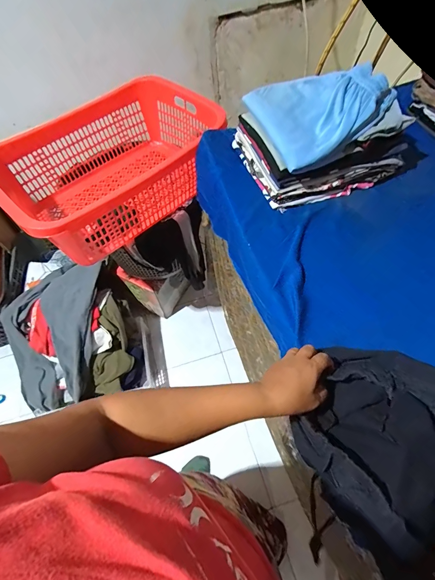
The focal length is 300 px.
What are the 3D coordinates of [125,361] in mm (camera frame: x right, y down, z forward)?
(-355, 279, 1174)

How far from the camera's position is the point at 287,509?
107.2cm

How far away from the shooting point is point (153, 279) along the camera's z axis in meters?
1.26

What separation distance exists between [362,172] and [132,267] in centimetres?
85.5

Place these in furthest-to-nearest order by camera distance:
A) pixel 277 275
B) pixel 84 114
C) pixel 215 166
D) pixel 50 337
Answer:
pixel 50 337, pixel 84 114, pixel 215 166, pixel 277 275

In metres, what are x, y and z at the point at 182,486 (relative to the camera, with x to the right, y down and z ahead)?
(-0.027, 0.152, 0.233)

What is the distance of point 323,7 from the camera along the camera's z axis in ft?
3.73

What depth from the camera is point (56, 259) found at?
1.49 m

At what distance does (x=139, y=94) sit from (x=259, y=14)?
55.6cm

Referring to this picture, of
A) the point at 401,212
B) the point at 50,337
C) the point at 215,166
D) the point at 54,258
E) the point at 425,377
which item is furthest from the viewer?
the point at 54,258

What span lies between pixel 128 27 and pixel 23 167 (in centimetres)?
74.3

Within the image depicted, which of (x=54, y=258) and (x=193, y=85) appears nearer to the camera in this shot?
(x=193, y=85)

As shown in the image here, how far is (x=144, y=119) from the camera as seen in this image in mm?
1111

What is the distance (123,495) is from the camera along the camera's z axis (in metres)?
0.20

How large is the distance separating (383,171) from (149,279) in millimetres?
902

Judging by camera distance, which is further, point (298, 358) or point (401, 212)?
point (401, 212)

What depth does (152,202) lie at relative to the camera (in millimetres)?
850

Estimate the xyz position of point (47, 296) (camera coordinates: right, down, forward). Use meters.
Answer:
(-0.665, 0.024, 1.183)

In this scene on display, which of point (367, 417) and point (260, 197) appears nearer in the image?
point (367, 417)

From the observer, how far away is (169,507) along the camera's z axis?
0.21 metres

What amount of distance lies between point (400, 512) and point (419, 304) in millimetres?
382

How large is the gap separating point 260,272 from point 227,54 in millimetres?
1066

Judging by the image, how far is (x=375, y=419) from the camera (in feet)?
1.43
